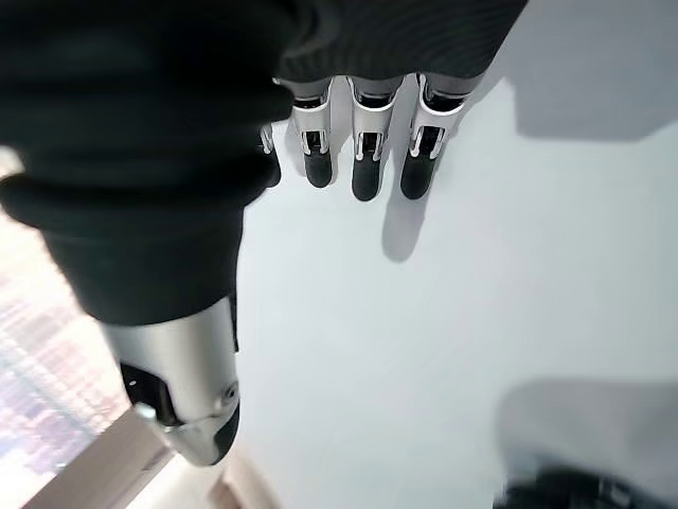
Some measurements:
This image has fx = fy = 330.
sensor-to-pixel x=295, y=110 distance: 0.160 m
closer: pixel x=655, y=154 or pixel x=111, y=303: pixel x=111, y=303
3D distance between pixel x=111, y=303 and pixel x=666, y=95: 0.180 m
pixel x=666, y=95 depth value: 0.114 m
